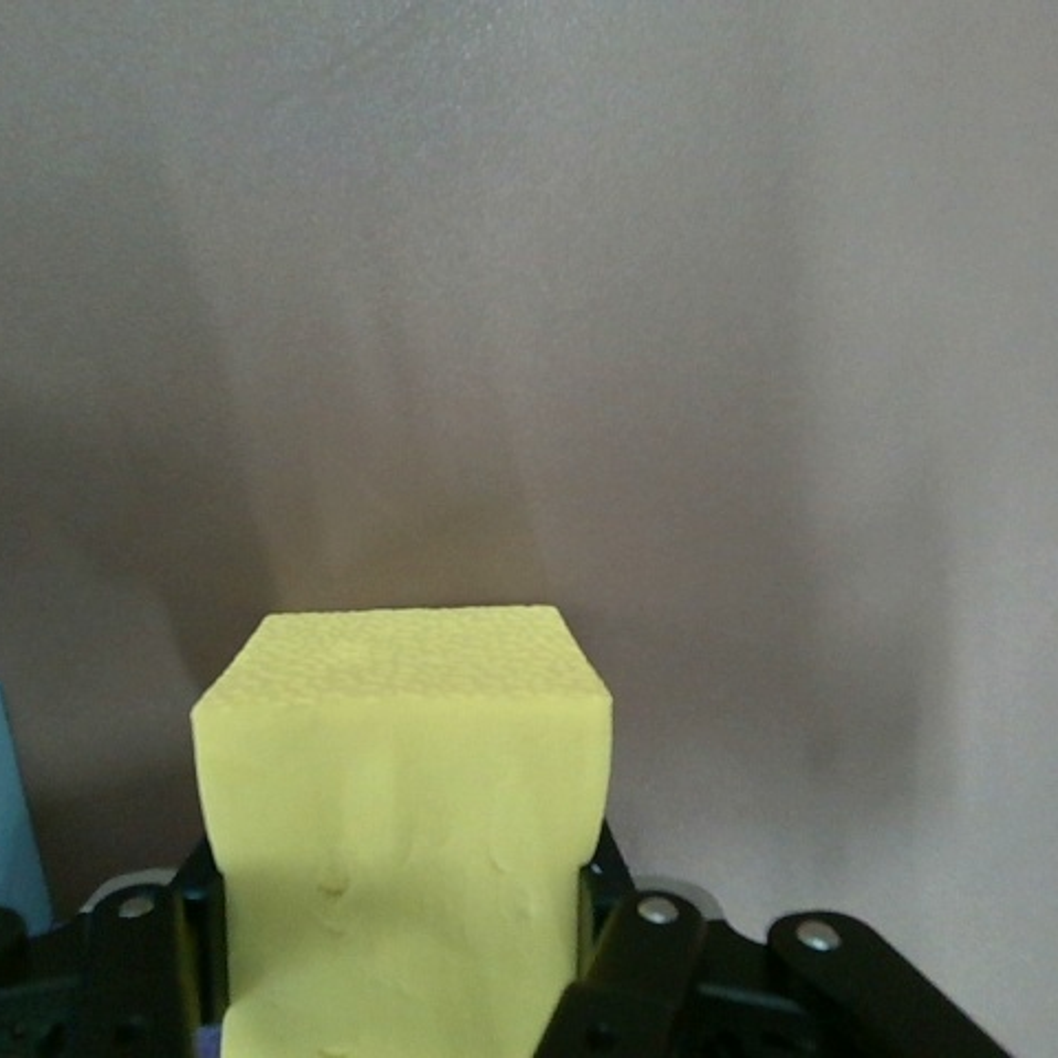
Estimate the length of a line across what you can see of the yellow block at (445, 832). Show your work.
Real span ≈ 5.8 cm
Edges: (208, 832), (598, 832)
Span in the image = 598 - 208 = 390 px
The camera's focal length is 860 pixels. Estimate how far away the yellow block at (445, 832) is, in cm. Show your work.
Distance = focal length × real span / span in the image = 860 × 5.8 / 390 = 12.8 cm
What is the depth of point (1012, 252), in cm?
16.9
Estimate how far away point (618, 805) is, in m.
0.196
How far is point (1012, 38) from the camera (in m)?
0.158
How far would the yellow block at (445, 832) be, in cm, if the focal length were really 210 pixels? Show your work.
Distance = focal length × real span / span in the image = 210 × 5.8 / 390 = 3.1 cm
